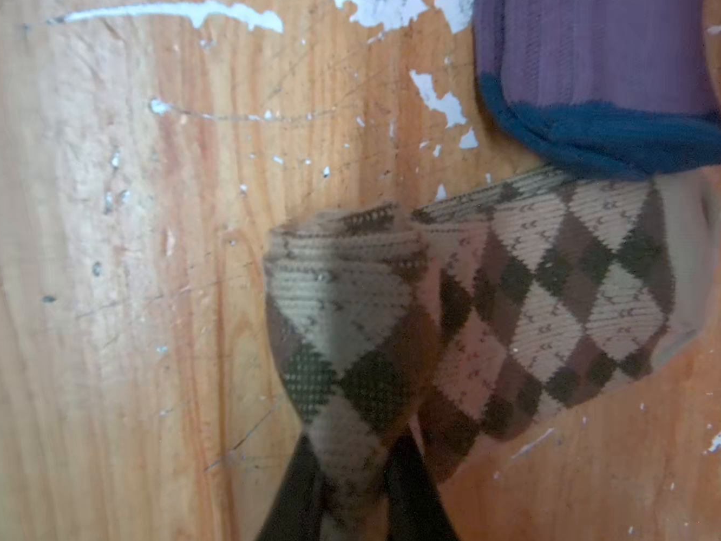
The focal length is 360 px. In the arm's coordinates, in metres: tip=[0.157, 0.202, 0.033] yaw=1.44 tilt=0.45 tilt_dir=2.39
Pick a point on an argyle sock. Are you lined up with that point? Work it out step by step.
Argyle sock: at (522, 295)
Going straight down, the gripper lands at: (334, 380)
Gap right in the image ≈ 0.061 m
Gap up in the image ≈ 0.023 m
Image right, in the arm's axes = (cos(yaw), sin(yaw)) = (cos(1.44), sin(1.44)) = (0.130, 0.991)
Image up, in the arm's axes = (-sin(yaw), cos(yaw)) = (-0.991, 0.130)
Move = gap right × image right + gap up × image up = 0.061 × (0.130, 0.991) + 0.023 × (-0.991, 0.130) = (-0.015, 0.063) m
Target = tip + move = (0.157, 0.202) + (-0.015, 0.063) = (0.142, 0.265) m
Length of the move = √((-0.015)² + 0.063²) = 0.065 m
Lined up (within 0.02 m)? 0.065 ≥ 0.02, so no
